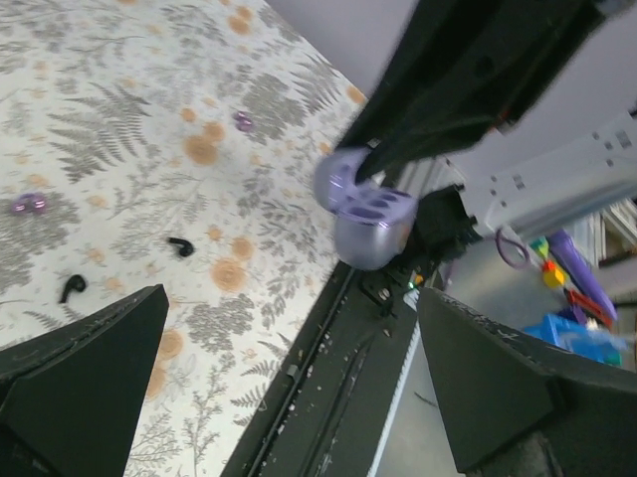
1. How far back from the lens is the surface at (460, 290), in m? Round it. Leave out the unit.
0.72
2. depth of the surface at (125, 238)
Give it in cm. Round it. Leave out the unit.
44
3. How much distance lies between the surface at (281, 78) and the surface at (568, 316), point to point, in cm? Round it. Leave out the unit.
70
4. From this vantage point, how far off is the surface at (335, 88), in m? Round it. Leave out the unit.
0.77
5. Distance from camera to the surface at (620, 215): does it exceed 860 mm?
Yep
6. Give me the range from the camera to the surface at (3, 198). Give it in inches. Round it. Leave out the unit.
15
